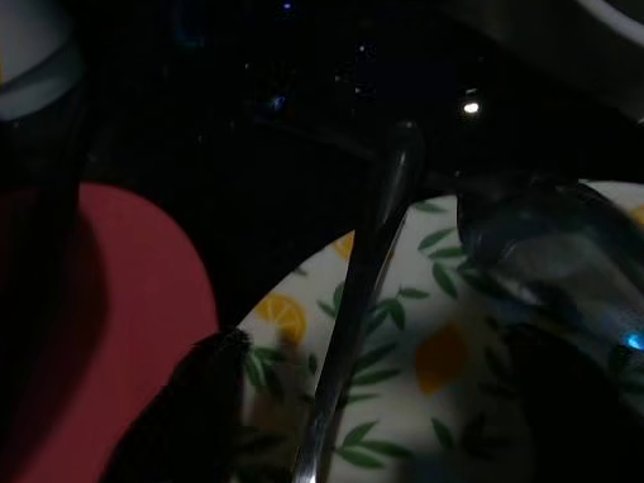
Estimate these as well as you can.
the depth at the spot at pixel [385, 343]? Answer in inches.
5.5 in

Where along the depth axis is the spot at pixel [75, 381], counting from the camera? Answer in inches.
6.4 in

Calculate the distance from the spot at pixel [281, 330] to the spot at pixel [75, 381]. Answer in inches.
2.7 in

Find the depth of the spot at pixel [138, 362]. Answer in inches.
6.1 in

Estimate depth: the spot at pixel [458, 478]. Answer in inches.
4.5 in

